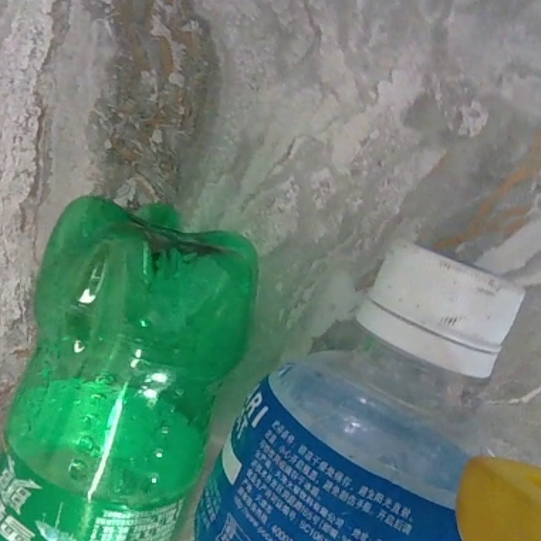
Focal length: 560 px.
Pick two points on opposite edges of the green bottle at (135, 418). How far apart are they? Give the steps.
Actual size ≈ 5.4 cm
Edge pixels: (16, 390), (207, 435)
Size in the image = √((207 - 16)² + (435 - 390)²) = 196 px
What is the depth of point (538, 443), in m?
0.145
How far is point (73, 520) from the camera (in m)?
0.141
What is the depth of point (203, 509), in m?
0.133
